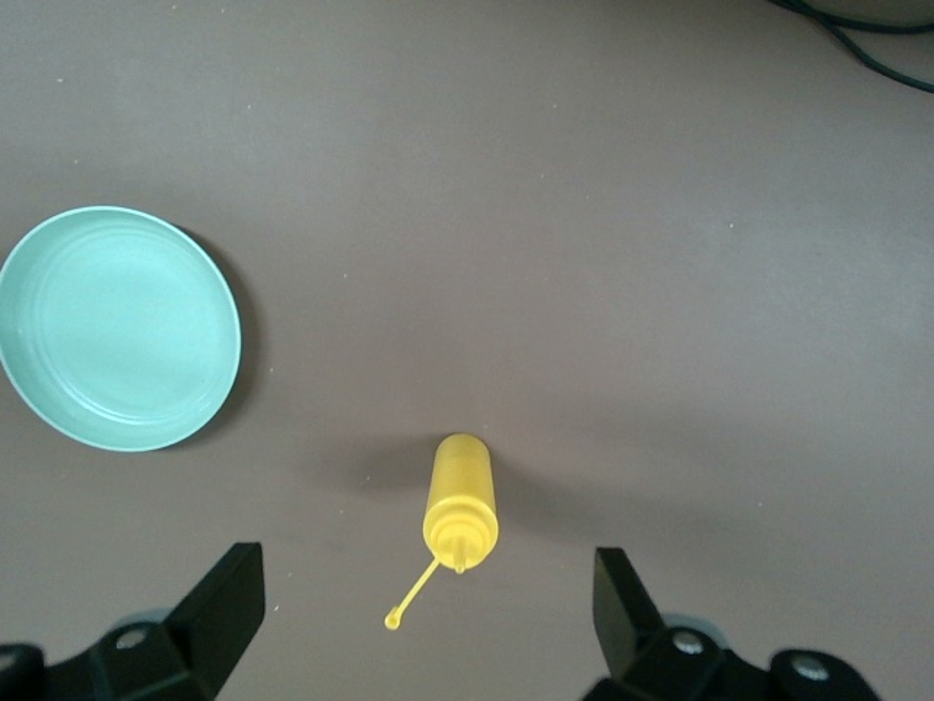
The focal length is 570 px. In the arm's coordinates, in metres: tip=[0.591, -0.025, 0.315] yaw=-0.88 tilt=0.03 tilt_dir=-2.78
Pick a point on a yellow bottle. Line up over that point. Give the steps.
Yellow bottle: at (463, 511)
Going straight down, the gripper lands at: (457, 368)
Error right in the picture: about 0.006 m
Error up in the picture: about -0.067 m
Picture right, in the arm's axes = (cos(yaw), sin(yaw)) = (cos(-0.88), sin(-0.88)) = (0.637, -0.771)
Picture up, in the arm's axes = (-sin(yaw), cos(yaw)) = (0.771, 0.637)
Move = error right * picture right + error up * picture up = 0.006 * (0.637, -0.771) + (-0.067) * (0.771, 0.637) = (-0.048, -0.047) m
Target = tip + move = (0.591, -0.025) + (-0.048, -0.047) = (0.543, -0.072) m
Distance to move = sqrt((-0.048)^2 + (-0.047)^2) = 0.067 m
Lined up before the move (within 0.02 m)? 0.067 >= 0.02, so no
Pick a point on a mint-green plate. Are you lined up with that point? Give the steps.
Mint-green plate: at (118, 329)
Going straight down, the gripper lands at: (457, 368)
Error right in the picture: about -0.284 m
Error up in the picture: about 0.038 m
Picture right, in the arm's axes = (cos(yaw), sin(yaw)) = (cos(-0.88), sin(-0.88)) = (0.637, -0.771)
Picture up, in the arm's axes = (-sin(yaw), cos(yaw)) = (0.771, 0.637)
Move = error right * picture right + error up * picture up = -0.284 * (0.637, -0.771) + 0.038 * (0.771, 0.637) = (-0.152, 0.243) m
Target = tip + move = (0.591, -0.025) + (-0.152, 0.243) = (0.439, 0.218) m
Distance to move = sqrt((-0.152)^2 + 0.243^2) = 0.287 m
Lined up (within 0.02 m)? 0.287 >= 0.02, so no
